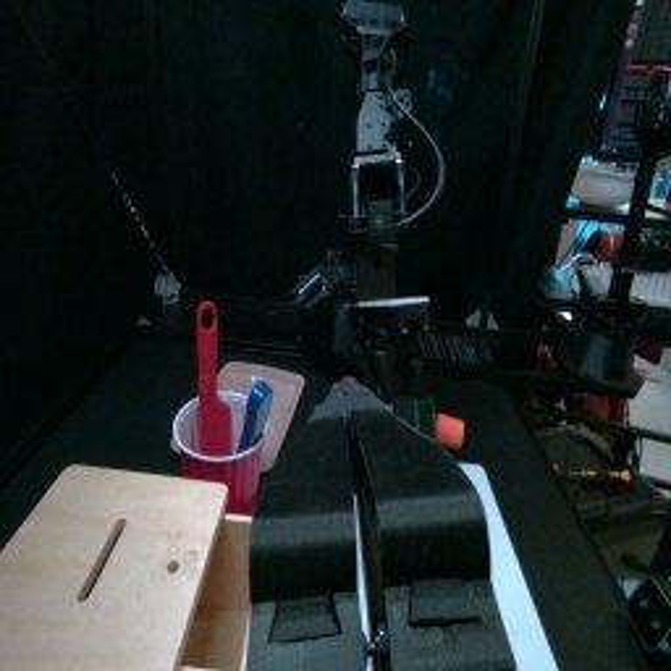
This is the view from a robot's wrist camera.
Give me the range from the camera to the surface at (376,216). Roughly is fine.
The depth is 43 centimeters.
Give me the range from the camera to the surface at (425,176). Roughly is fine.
The depth is 87 centimeters.
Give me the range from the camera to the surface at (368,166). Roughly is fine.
The depth is 44 centimeters.
